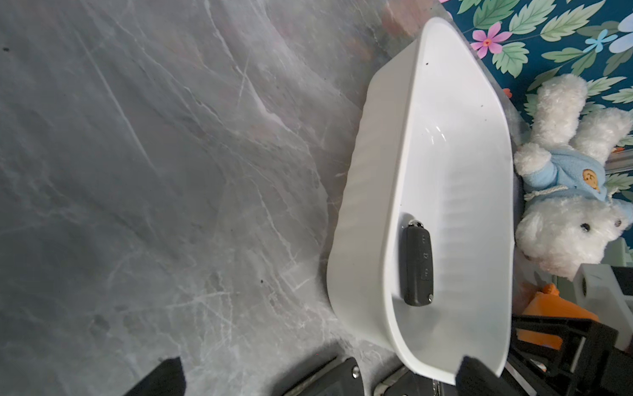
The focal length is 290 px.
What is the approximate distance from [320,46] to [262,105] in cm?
8.1

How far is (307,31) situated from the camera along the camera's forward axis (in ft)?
0.750

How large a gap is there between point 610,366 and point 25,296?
0.314 meters

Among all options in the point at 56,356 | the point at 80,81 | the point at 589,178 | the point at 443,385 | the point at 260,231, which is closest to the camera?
the point at 56,356

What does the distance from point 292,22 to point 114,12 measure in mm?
116

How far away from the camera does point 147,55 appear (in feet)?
0.509

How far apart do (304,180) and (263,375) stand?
0.117m

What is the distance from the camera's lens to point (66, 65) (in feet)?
0.439

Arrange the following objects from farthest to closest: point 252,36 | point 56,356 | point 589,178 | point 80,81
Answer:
point 589,178 > point 252,36 > point 80,81 > point 56,356

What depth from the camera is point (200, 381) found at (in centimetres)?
14.3

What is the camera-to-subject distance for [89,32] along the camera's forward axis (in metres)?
0.142

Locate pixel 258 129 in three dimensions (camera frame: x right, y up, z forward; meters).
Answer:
(-0.037, 0.041, 0.188)

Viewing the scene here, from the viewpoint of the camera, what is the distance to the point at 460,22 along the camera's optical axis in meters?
0.446

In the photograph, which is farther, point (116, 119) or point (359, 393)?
point (359, 393)

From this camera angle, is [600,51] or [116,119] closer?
[116,119]

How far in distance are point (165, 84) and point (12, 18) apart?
2.27 inches

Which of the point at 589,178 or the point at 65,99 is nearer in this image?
the point at 65,99

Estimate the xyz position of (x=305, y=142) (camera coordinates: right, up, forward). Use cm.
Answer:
(-0.8, 3.7, 20.9)

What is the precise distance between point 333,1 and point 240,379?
0.279 meters

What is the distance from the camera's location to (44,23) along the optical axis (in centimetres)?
13.2

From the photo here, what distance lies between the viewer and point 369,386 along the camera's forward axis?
0.209 metres

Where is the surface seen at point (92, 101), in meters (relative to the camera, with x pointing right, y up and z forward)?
(-0.103, 0.041, 0.137)

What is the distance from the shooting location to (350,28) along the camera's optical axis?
0.858ft
